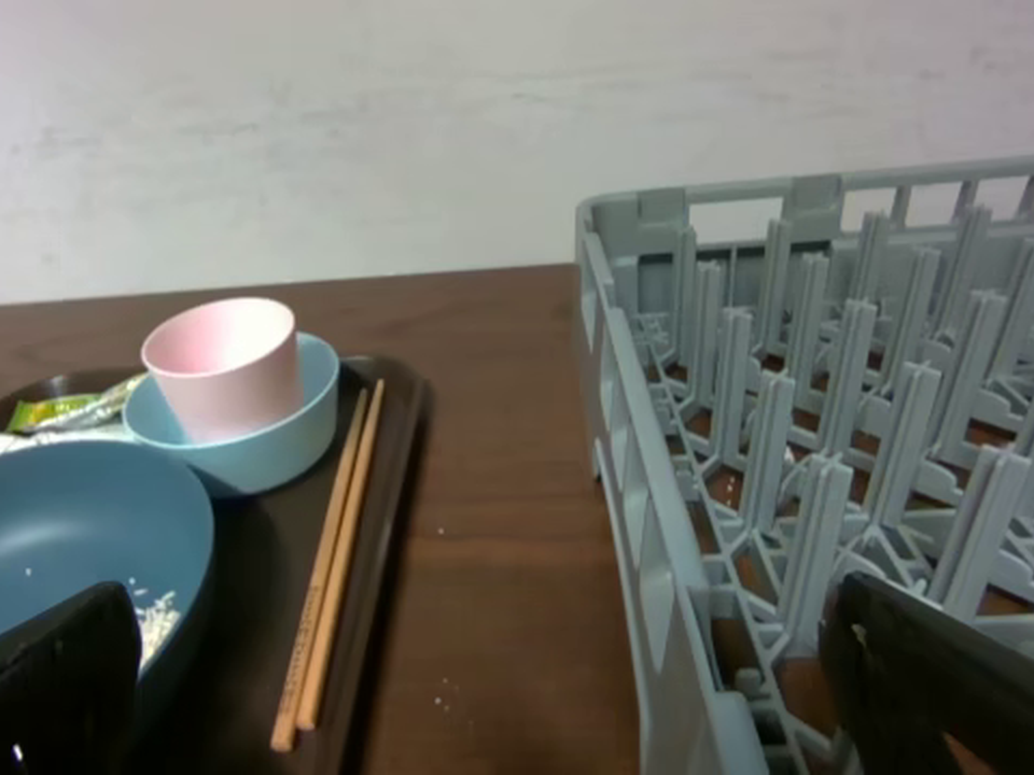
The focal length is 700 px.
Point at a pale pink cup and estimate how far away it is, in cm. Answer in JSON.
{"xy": [214, 336], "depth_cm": 37.9}
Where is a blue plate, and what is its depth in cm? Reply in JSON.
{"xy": [61, 517], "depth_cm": 35.1}
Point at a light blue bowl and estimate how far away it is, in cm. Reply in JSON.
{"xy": [248, 463], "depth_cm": 36.1}
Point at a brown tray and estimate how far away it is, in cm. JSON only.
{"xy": [210, 733], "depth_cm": 26.4}
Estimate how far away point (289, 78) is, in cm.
55.1
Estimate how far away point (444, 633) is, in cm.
29.5
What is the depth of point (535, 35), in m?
0.521
